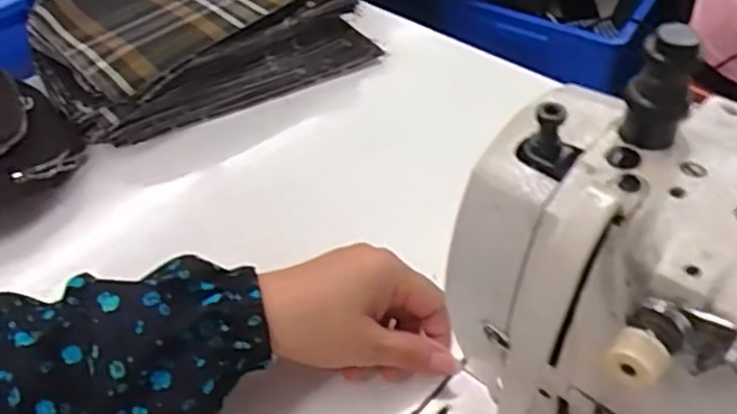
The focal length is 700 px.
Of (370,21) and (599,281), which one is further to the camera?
(370,21)

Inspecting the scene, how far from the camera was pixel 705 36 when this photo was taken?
3.369 feet

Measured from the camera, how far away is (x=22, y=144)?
1.637 feet

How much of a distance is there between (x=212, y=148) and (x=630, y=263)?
435mm

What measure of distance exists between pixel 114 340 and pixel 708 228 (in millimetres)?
273

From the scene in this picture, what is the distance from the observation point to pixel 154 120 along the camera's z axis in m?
0.579

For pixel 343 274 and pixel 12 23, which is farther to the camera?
pixel 12 23

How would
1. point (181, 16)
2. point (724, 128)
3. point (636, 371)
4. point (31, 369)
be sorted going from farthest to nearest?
1. point (181, 16)
2. point (31, 369)
3. point (724, 128)
4. point (636, 371)

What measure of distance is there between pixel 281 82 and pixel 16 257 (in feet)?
0.852

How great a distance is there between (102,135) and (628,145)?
44.7 cm

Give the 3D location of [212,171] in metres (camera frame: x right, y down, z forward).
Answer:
(-0.129, -0.030, 0.577)

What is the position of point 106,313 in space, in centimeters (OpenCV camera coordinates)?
(-13.4, 5.4, 35.8)

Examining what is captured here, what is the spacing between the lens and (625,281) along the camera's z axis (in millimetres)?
214

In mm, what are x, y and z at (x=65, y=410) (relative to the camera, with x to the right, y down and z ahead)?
(-153, 102, 356)

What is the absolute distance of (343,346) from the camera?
1.292 ft

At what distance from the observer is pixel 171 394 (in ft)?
1.168

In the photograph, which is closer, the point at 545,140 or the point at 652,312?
the point at 652,312

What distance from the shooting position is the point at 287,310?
0.386 meters

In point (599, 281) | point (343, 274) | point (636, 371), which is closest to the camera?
point (636, 371)

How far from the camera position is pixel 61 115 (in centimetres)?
55.1

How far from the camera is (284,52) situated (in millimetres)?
628

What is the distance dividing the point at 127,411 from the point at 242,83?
330 millimetres

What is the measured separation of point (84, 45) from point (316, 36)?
0.199 meters
